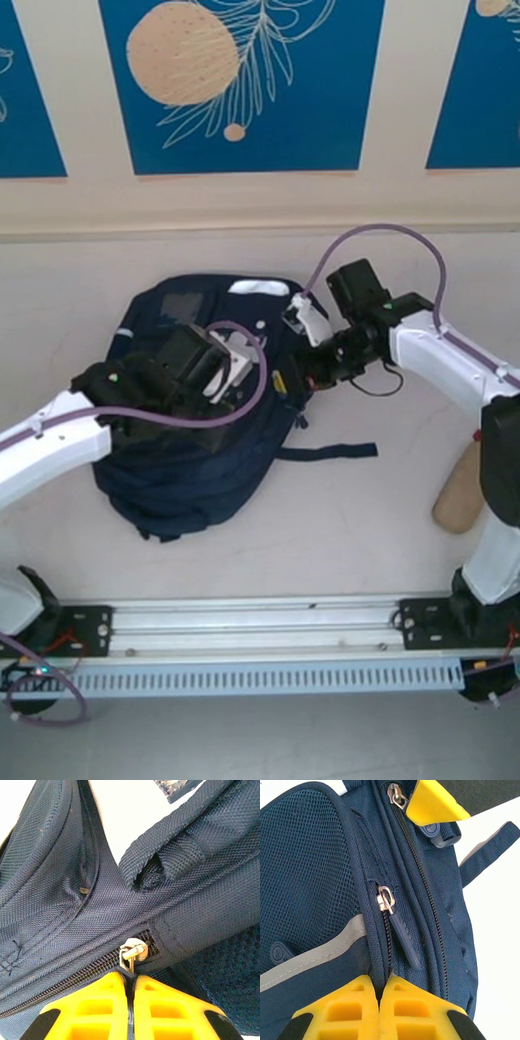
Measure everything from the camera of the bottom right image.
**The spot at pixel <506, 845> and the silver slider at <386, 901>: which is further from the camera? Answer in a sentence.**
Out of the spot at pixel <506, 845> and the silver slider at <386, 901>, the one further from the camera is the spot at pixel <506, 845>.

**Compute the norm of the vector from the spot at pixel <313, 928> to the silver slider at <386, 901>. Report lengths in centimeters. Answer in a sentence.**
Measured point to point, the spot at pixel <313, 928> and the silver slider at <386, 901> are 4.5 centimeters apart.

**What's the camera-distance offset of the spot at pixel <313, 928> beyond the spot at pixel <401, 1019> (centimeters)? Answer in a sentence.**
Measured from the camera, the spot at pixel <313, 928> sits behind the spot at pixel <401, 1019> by 5.4 centimeters.

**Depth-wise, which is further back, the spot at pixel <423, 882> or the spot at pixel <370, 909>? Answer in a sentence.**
Of the spot at pixel <423, 882> and the spot at pixel <370, 909>, the one farther from the camera is the spot at pixel <423, 882>.

